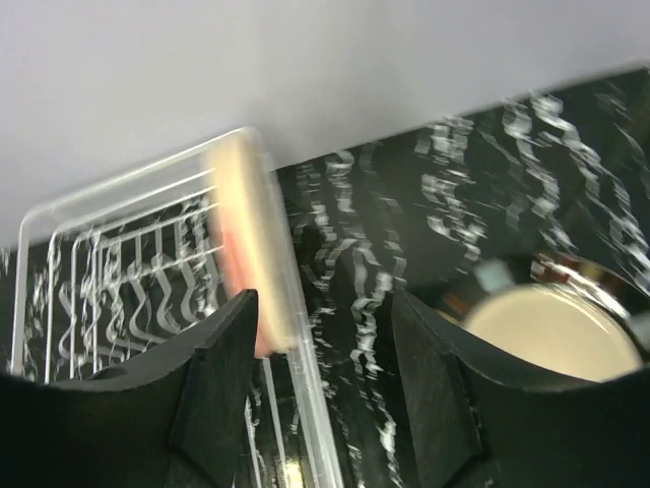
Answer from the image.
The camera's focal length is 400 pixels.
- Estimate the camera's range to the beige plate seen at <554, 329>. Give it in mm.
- 374 millimeters.
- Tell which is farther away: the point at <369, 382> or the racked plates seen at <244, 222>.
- The point at <369, 382>.
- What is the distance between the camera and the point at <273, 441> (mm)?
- 426 millimeters.
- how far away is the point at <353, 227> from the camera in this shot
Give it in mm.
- 481 millimeters.
